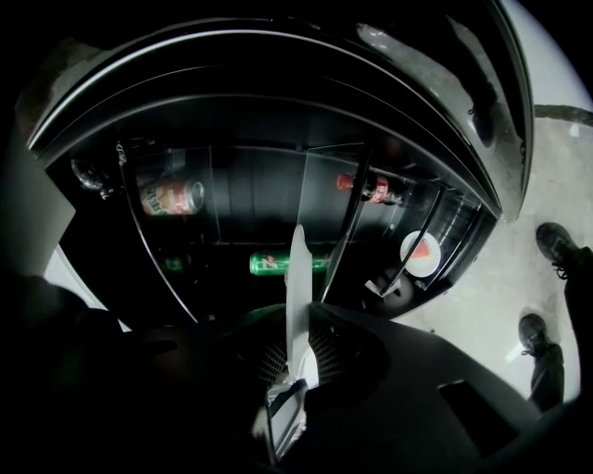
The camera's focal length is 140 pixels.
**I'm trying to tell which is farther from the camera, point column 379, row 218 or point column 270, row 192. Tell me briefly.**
Probably point column 379, row 218.

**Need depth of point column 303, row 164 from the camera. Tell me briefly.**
Looks like 334 millimetres.

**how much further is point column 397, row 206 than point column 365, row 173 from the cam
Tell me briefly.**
363 millimetres, approximately.

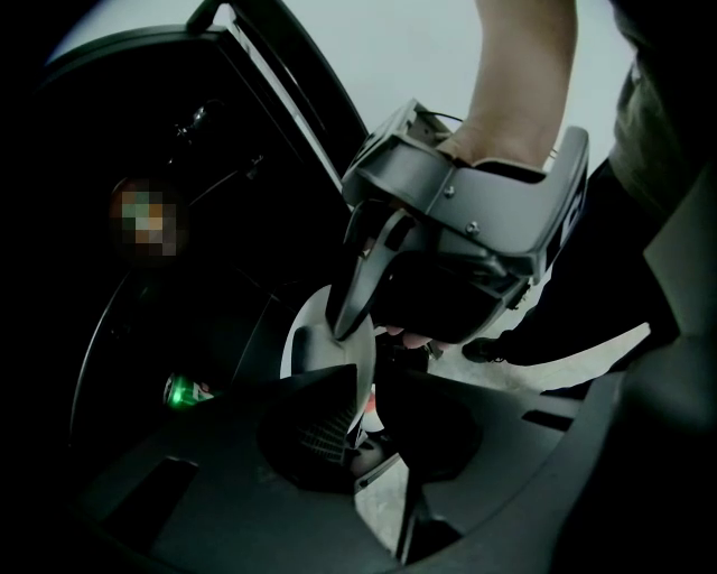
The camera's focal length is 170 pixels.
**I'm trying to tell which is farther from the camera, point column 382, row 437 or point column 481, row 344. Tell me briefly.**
Probably point column 481, row 344.

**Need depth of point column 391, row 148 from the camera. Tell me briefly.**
Looks like 94 millimetres.

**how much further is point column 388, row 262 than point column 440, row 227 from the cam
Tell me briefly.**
23 millimetres, approximately.

